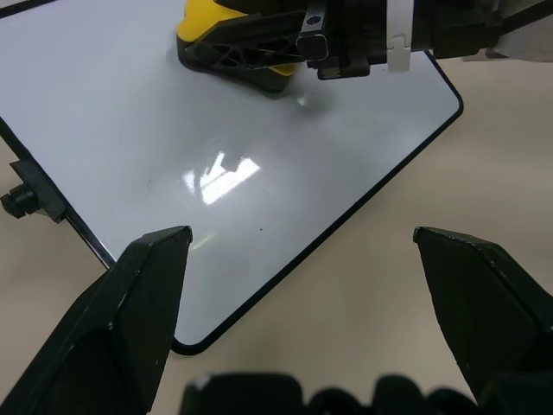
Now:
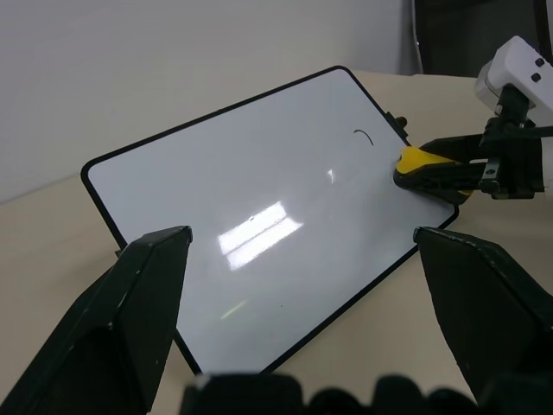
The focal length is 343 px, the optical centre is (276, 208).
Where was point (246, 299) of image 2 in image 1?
hidden
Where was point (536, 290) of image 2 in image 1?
on the gripper
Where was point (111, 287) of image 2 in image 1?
on the gripper
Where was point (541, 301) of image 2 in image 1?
on the gripper
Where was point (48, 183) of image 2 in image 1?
out of view
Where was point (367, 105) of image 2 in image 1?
out of view
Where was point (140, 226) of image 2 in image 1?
out of view
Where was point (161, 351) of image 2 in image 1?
on the gripper
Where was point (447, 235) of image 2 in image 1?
on the gripper
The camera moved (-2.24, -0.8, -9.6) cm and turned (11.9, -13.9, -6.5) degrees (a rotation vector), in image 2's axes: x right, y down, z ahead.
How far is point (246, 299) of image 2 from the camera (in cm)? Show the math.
Same point in image 1: hidden, so can't triangulate
Depth ≈ 26.4 cm
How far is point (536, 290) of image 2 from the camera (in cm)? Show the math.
Same point in image 1: it moves with the camera, so can't triangulate
Depth ≈ 6.4 cm
